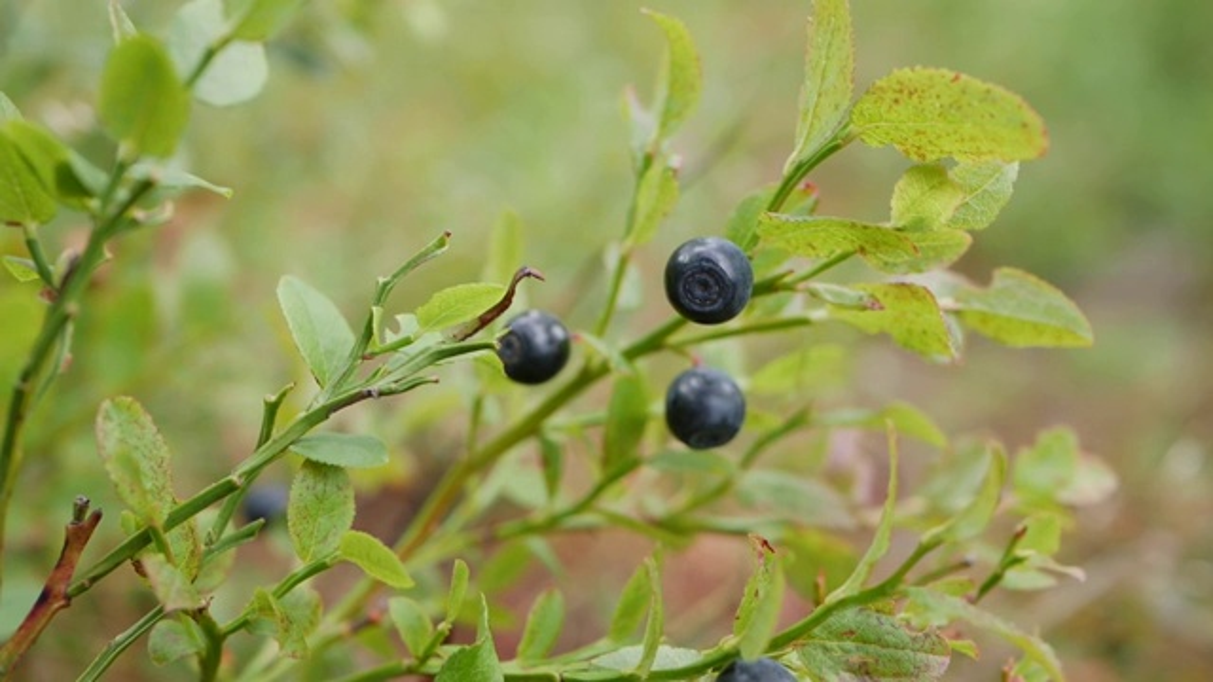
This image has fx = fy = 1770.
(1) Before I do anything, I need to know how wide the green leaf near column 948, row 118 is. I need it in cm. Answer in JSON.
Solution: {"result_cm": 0.8}
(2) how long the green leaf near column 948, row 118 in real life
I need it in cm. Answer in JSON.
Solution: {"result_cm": 1.7}
